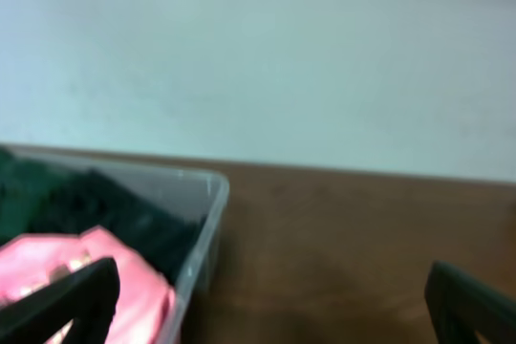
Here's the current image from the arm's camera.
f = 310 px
end effector approach offset of the container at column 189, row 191: 29.9 cm
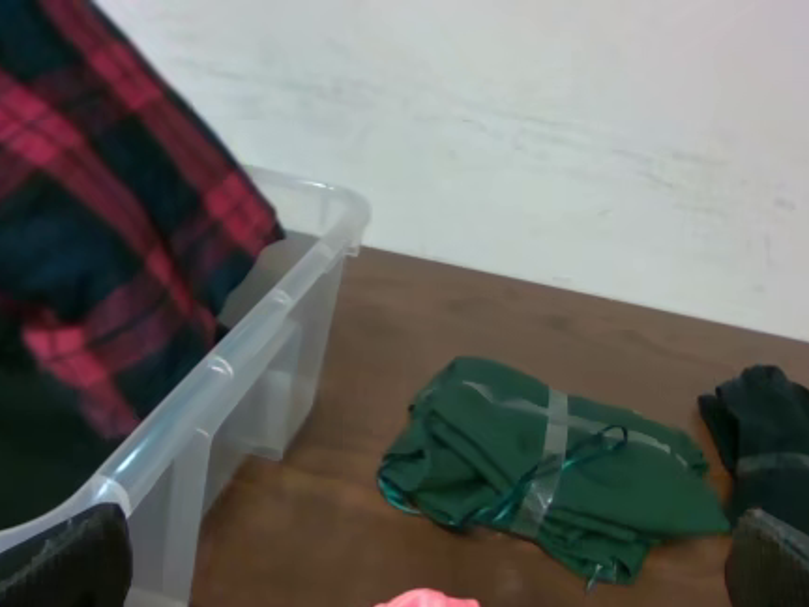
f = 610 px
end effector approach offset of the container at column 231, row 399: 9.9 cm
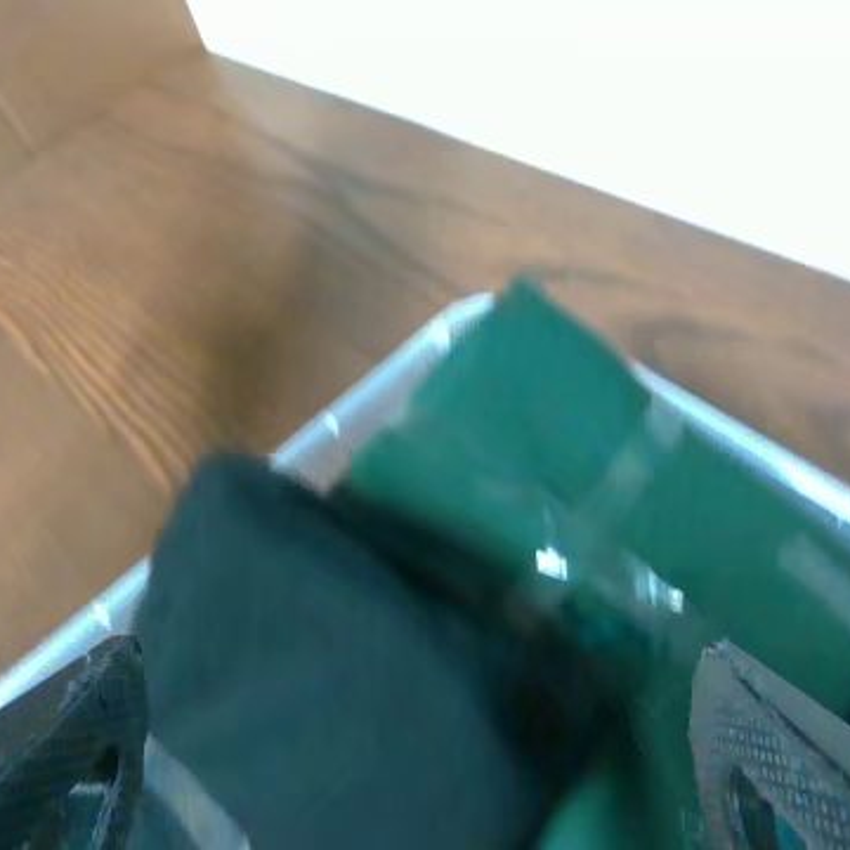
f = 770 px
end effector approach offset of the green garment at column 534, row 461: 14.1 cm
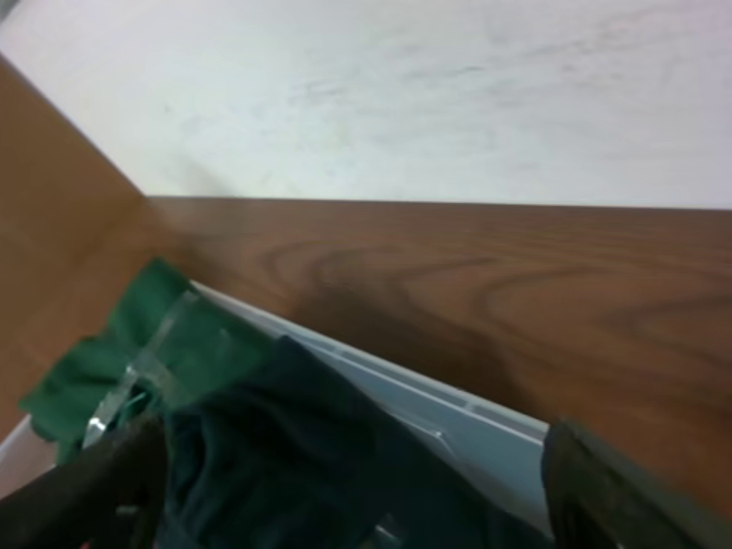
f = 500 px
end effector approach offset of the green garment at column 212, row 348: 17.9 cm
